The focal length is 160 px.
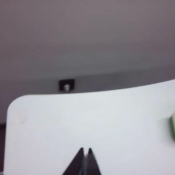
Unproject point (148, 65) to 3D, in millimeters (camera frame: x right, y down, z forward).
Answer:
(370, -137, 986)

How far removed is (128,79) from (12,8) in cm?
72.6

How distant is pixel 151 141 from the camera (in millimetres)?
430

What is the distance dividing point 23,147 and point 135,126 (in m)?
0.290

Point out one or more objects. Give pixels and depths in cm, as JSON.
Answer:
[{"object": "small dark wall fitting", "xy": [67, 85], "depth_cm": 97.1}]

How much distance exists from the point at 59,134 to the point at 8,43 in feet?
1.635

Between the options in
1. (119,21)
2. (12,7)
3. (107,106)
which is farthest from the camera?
(119,21)

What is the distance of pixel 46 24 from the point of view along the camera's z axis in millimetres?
693

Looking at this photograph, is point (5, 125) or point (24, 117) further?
point (5, 125)

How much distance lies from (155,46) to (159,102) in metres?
0.473

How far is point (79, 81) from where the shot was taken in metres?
0.978

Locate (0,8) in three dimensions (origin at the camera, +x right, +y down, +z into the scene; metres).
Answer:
(-0.311, -0.281, 0.620)

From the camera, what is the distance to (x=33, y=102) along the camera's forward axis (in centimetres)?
48.7

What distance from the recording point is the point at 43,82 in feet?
3.057

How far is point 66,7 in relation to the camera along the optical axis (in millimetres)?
655

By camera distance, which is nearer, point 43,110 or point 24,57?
point 43,110

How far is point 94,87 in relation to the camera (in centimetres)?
104.4

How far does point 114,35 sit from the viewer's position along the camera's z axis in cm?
78.5
